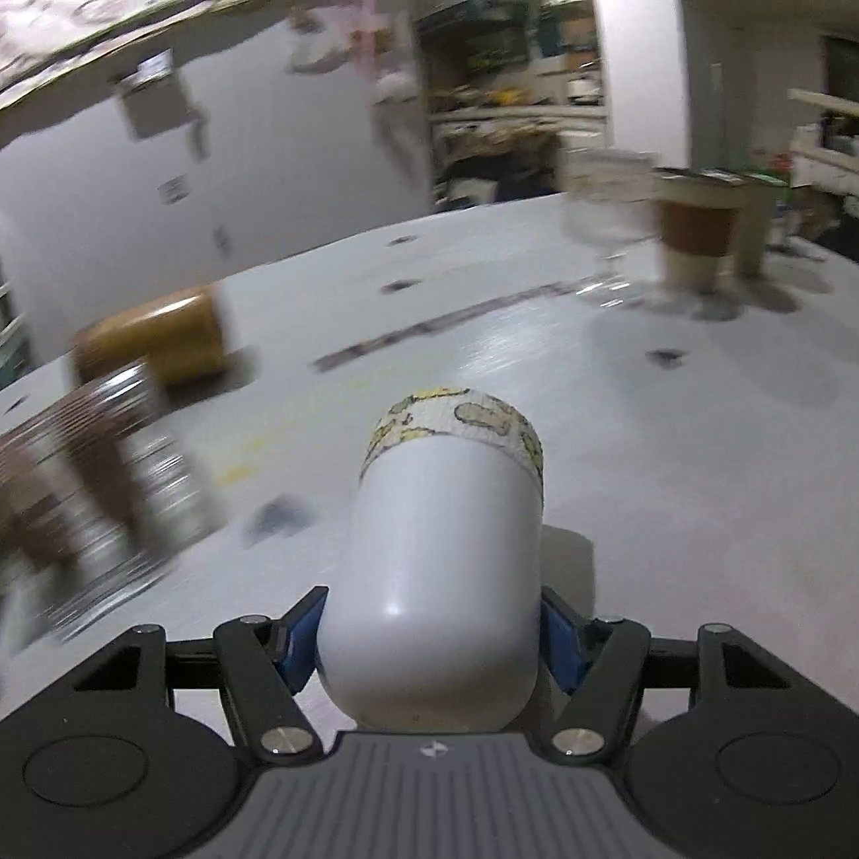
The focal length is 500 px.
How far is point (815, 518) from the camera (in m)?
0.176
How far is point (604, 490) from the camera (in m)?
0.209
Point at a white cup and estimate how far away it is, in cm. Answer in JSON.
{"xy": [441, 562], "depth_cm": 10.5}
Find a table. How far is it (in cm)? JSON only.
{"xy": [665, 463], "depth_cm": 21.6}
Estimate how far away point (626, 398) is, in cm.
25.9
